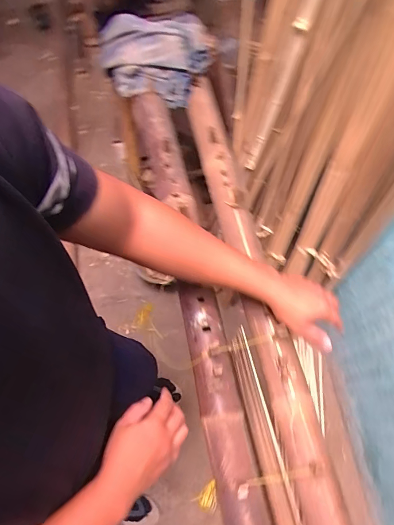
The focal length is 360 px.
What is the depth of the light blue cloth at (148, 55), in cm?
79.9
